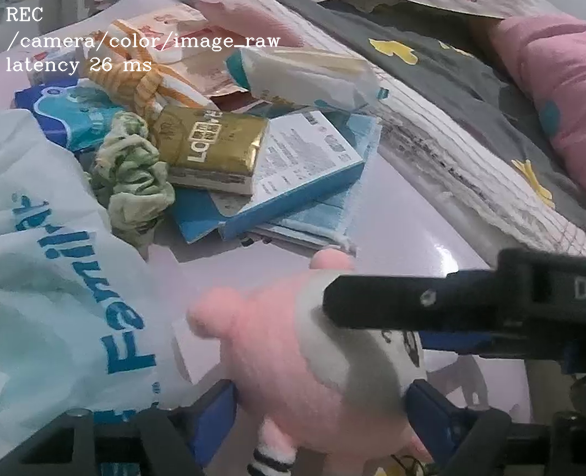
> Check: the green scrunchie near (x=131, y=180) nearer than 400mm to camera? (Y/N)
Y
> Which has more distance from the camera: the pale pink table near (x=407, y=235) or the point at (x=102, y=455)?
the pale pink table near (x=407, y=235)
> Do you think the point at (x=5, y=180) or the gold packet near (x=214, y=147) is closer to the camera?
the point at (x=5, y=180)
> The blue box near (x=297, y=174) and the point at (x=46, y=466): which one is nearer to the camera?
the point at (x=46, y=466)
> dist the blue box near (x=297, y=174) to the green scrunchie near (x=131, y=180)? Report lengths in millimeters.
approximately 107mm
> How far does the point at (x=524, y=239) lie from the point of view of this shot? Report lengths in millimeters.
approximately 289mm
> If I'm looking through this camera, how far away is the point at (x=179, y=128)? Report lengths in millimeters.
approximately 248mm
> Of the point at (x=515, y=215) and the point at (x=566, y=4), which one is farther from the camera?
the point at (x=566, y=4)
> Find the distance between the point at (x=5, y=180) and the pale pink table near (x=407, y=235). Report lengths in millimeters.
approximately 257mm
